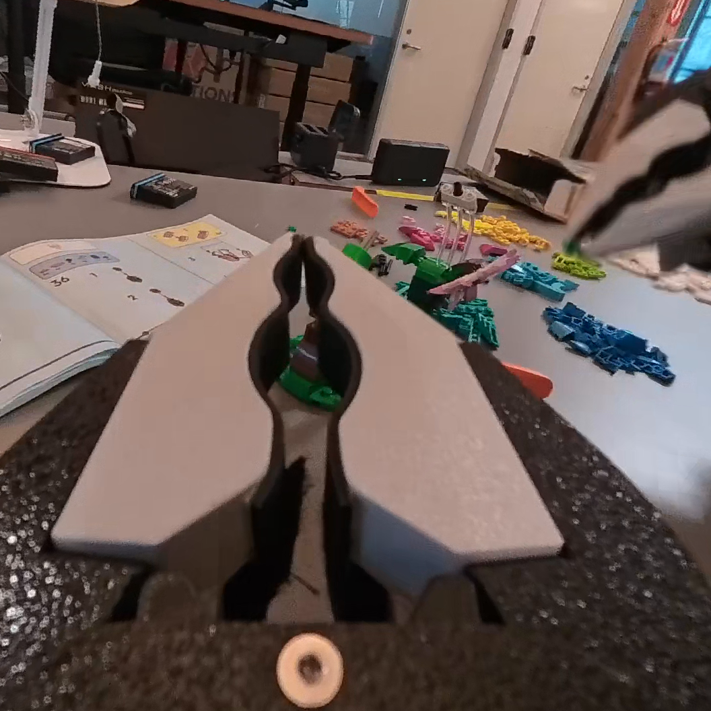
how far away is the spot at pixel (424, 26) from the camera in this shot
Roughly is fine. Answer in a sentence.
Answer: The spot at pixel (424, 26) lies at roughly 160 in from the camera.
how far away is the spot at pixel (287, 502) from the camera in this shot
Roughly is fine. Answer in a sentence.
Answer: The spot at pixel (287, 502) lies at roughly 9 in from the camera.
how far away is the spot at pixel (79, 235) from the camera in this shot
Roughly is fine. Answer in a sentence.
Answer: The spot at pixel (79, 235) lies at roughly 14 in from the camera.
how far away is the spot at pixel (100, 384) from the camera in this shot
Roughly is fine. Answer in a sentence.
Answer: The spot at pixel (100, 384) lies at roughly 3 in from the camera.
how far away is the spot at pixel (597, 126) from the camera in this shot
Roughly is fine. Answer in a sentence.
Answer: The spot at pixel (597, 126) lies at roughly 146 in from the camera.
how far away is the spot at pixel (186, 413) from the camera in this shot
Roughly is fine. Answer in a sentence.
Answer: The spot at pixel (186, 413) lies at roughly 3 in from the camera.
